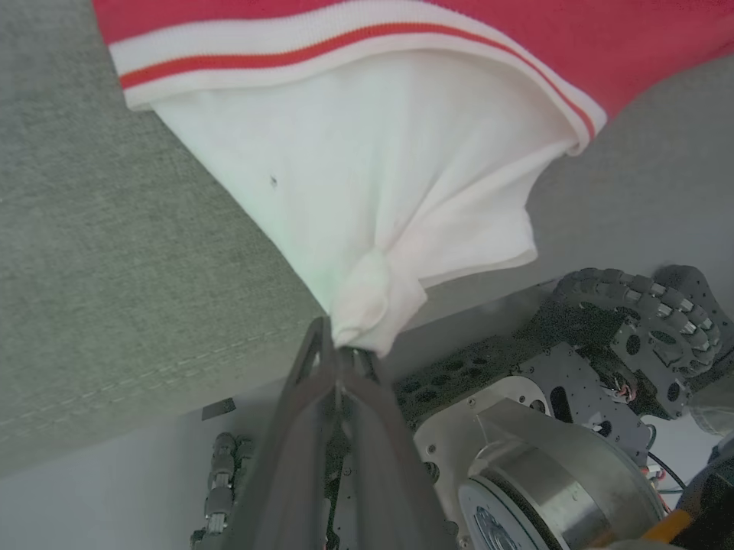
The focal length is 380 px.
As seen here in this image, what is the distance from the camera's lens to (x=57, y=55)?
8.4cm

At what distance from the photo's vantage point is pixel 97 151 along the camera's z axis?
94 mm

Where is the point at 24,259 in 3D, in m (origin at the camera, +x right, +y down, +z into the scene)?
(-0.095, -0.004, 0.095)

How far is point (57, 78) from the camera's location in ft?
0.279

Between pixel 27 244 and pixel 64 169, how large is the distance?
0.077 ft

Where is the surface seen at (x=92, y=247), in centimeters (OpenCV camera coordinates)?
(-7.9, -0.8, 10.1)

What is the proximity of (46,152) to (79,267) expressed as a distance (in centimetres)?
3.3

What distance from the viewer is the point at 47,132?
88 mm

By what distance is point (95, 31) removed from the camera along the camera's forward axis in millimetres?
85

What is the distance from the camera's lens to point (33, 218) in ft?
0.303

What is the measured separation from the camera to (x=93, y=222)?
0.325ft

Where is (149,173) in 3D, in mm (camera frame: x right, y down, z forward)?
(-63, -29, 102)

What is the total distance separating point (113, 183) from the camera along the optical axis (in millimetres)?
98

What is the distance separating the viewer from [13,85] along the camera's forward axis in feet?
0.271
